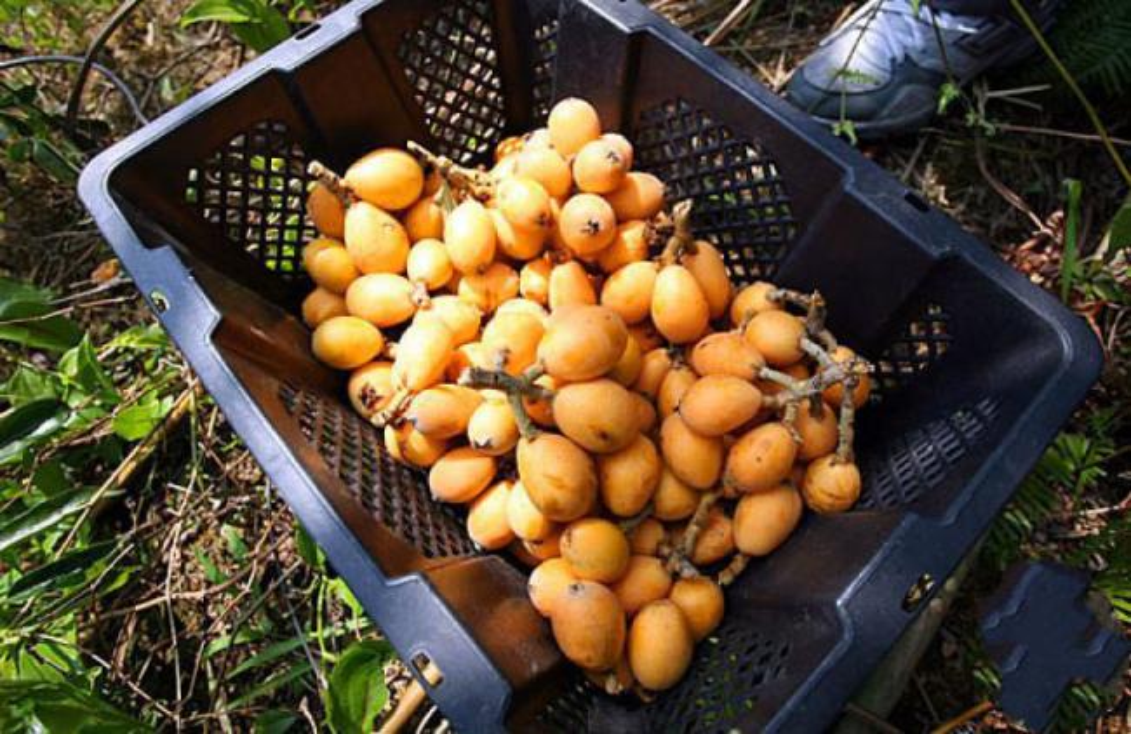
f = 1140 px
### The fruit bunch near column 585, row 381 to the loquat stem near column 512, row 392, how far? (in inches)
1.6 inches

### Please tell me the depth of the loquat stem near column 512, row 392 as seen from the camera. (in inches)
23.5 inches

